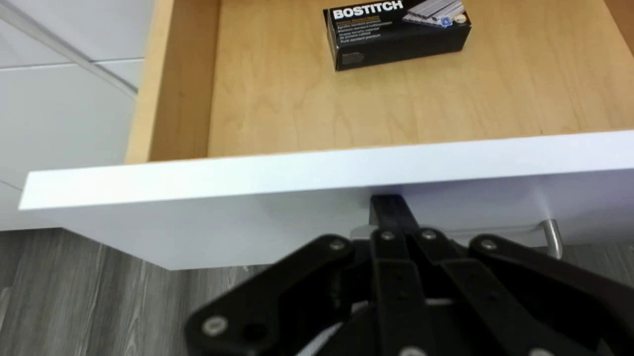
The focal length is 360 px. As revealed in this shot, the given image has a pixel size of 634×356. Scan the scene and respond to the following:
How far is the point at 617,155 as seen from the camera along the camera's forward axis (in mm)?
157

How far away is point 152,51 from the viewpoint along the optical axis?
0.238 m

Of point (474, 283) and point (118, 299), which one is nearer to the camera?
point (474, 283)

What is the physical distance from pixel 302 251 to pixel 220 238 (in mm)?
103

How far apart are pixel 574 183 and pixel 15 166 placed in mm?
784

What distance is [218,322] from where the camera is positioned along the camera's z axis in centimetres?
8.6

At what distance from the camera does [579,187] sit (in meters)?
0.170

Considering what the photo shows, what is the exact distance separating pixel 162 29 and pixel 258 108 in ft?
0.297

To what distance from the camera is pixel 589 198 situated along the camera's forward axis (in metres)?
0.183

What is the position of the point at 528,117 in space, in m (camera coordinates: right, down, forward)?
(0.165, -0.049, 0.286)

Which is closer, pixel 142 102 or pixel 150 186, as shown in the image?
pixel 150 186

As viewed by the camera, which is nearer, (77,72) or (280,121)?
(280,121)

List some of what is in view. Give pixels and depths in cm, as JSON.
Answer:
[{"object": "black Bostitch box", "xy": [396, 37], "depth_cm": 29.0}]

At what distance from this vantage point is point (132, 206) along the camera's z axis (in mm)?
162

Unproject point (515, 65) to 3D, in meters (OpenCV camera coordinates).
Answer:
(0.166, -0.097, 0.307)

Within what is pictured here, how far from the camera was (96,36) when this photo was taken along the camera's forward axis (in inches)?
14.75

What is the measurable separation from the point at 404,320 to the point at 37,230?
3.900 ft

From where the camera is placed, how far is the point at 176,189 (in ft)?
0.524
